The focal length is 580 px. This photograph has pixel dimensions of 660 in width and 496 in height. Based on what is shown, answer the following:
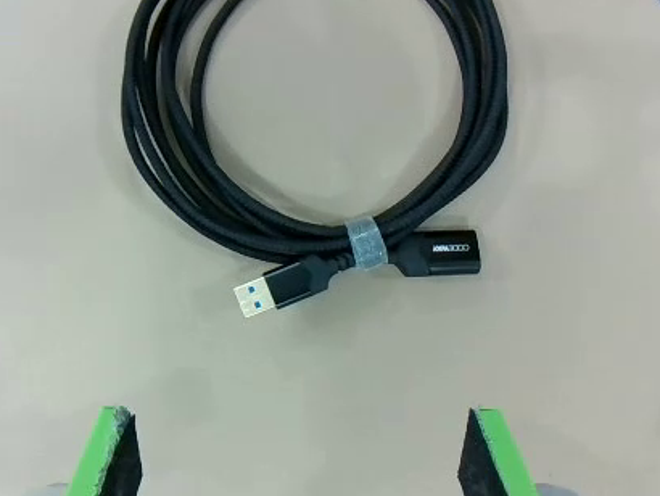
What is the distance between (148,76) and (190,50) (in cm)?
2.1

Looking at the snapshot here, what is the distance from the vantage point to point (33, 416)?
23.3 centimetres

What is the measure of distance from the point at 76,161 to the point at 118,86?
0.04m

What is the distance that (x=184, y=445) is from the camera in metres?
0.24

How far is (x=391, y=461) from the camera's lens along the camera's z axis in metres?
0.24

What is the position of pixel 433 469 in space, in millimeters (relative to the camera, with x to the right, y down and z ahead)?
(47, 97, 242)

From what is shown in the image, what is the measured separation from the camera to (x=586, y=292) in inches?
9.41

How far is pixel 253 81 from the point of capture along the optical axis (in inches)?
8.98

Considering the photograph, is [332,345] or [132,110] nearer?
[132,110]

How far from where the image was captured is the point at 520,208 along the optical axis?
0.24 metres

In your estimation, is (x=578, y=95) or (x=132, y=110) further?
(x=578, y=95)

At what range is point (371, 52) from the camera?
0.23 metres

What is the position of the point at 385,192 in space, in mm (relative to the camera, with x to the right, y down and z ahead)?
(22, -22, 233)

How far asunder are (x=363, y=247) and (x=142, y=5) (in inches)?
5.00

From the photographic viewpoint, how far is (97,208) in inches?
9.00

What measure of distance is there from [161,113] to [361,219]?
0.294 ft

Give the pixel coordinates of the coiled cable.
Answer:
(364,245)
